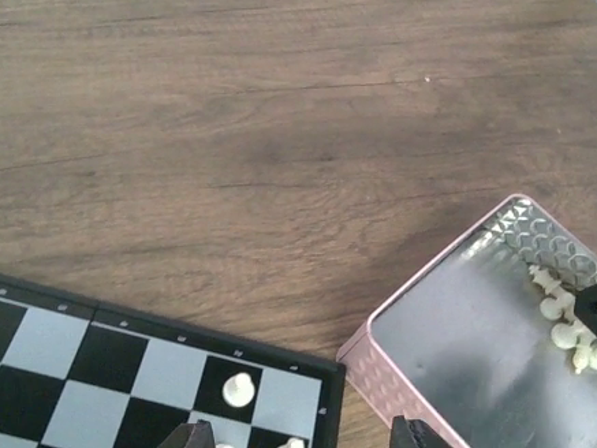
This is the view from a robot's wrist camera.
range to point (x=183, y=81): 41.8cm
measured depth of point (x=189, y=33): 45.0cm
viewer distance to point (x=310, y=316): 33.1cm
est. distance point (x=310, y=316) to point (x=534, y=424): 15.5cm
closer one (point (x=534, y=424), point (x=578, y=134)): point (x=534, y=424)
